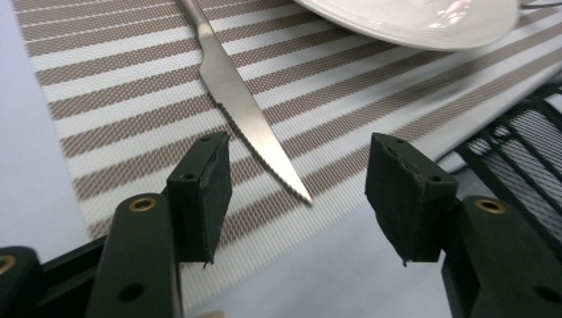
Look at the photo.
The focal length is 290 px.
When the knife near (244, 111) and the spot at pixel (145, 170) are compared by camera distance, the farther is the knife near (244, 111).
The camera depth at the spot at pixel (261, 266) is 5 in.
The range from the camera to the spot at pixel (325, 212) is 5 in.
The camera is separated from the spot at pixel (73, 61) by 6 in.
From where the picture was taken, the spot at pixel (316, 220) is about 5 in away.
The spot at pixel (381, 198) sits 4 in from the camera.
